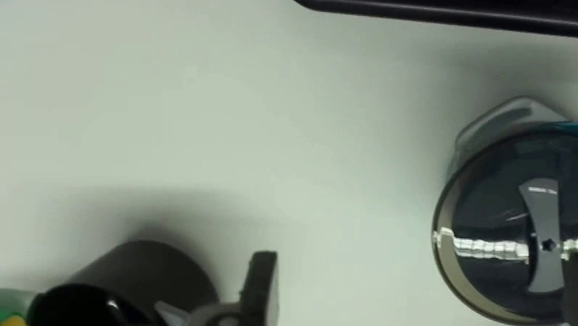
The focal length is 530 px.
Is the camera more than 0.1 m away from the lid?
Yes

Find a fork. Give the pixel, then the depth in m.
There isn't a fork in this view.

Tell me: pixel (x=158, y=191) or pixel (x=314, y=4), which is nearer the camera?
Pixel (x=314, y=4)

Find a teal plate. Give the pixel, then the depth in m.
No teal plate in view, so I can't say.

